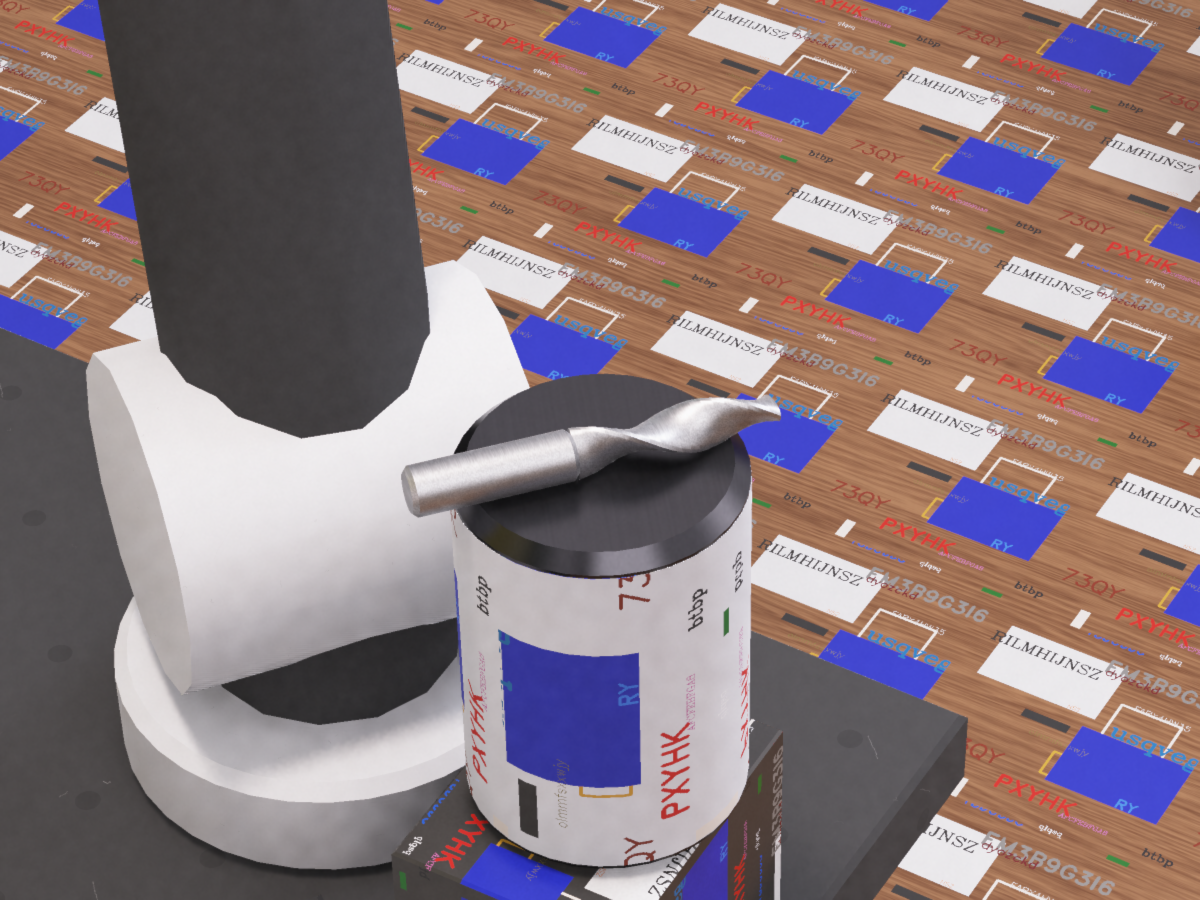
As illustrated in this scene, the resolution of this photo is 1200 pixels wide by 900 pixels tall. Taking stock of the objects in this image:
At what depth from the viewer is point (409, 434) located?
3.272 ft

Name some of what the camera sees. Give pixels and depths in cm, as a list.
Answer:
- can (606,636): 90.2 cm

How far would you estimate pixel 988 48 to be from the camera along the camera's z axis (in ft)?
8.563

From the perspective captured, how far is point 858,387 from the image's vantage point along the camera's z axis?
2337 mm

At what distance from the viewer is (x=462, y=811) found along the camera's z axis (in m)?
0.977

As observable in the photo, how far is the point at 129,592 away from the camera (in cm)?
114.4

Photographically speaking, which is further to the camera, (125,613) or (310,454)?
(125,613)

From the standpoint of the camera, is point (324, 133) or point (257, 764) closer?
point (324, 133)

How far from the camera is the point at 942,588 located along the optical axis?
86.54 inches

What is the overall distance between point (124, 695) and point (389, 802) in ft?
0.283

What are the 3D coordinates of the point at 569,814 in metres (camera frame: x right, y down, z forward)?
(-0.008, 0.092, 0.944)

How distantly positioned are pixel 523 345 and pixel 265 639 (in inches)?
54.14

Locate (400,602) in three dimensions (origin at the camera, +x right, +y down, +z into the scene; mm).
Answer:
(-54, 41, 1015)

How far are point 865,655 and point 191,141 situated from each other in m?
1.247

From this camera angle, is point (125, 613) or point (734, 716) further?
point (125, 613)

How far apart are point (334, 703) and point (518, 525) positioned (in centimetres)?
16.8

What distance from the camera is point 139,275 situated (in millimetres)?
2435

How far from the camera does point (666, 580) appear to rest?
0.894 m
